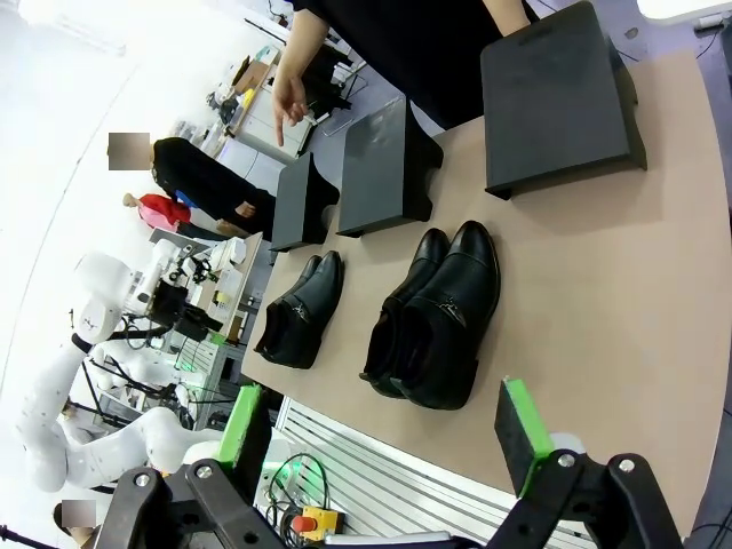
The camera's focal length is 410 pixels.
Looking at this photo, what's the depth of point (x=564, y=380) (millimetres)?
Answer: 415 mm
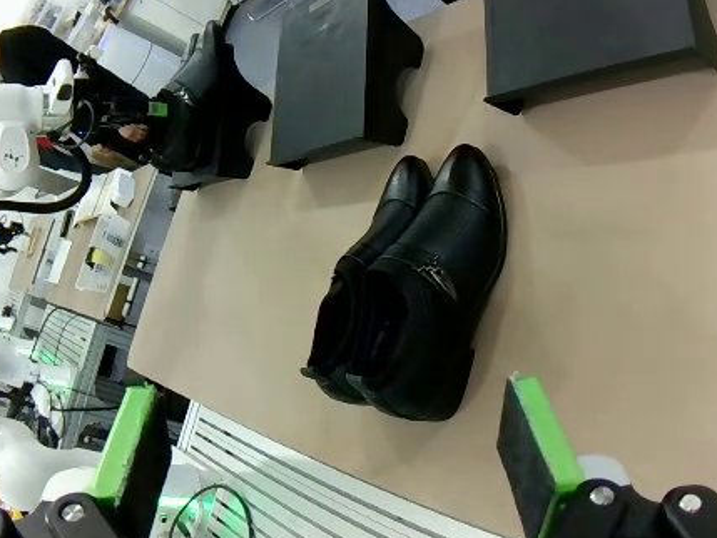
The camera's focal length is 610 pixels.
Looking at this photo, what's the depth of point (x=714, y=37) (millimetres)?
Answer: 421 mm
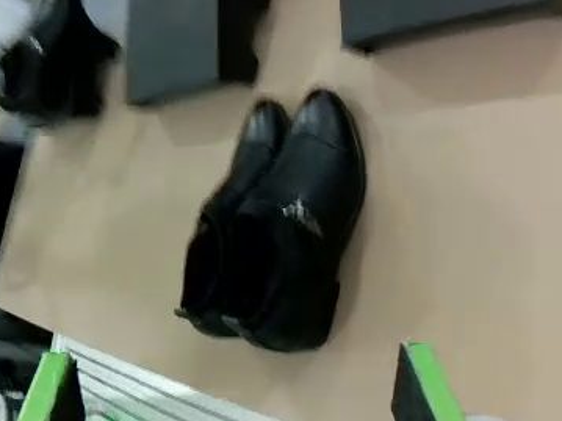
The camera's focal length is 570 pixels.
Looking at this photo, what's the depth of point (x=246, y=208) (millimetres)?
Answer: 502 mm
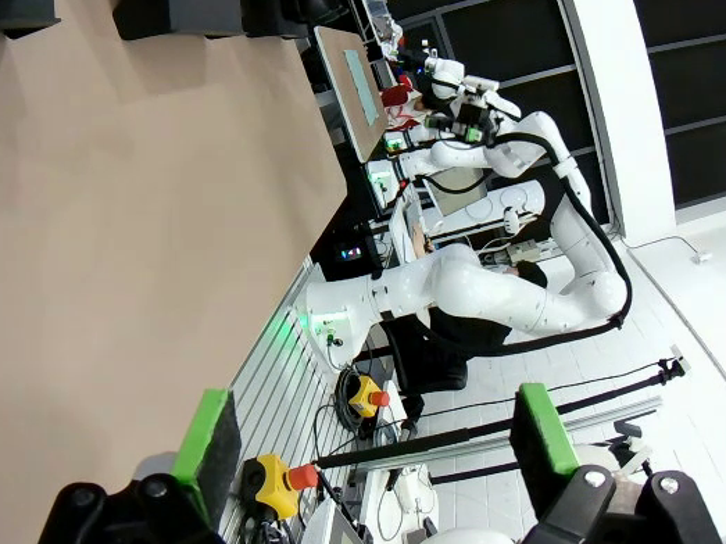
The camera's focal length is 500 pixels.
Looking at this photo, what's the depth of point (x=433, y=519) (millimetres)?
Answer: 1389 mm
